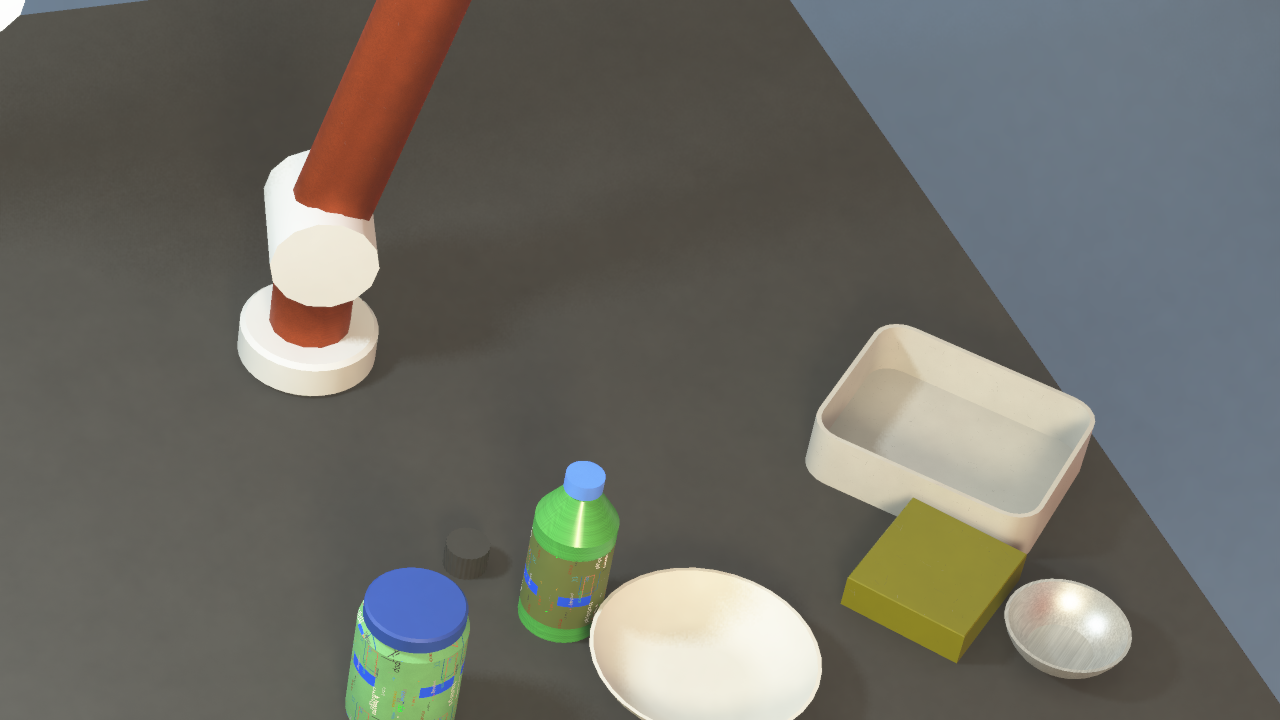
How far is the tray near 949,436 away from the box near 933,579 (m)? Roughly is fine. Approx. 0.2 m.
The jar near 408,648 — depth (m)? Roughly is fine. Approx. 2.6 m.
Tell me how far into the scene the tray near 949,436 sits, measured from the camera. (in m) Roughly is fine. Approx. 3.0 m.
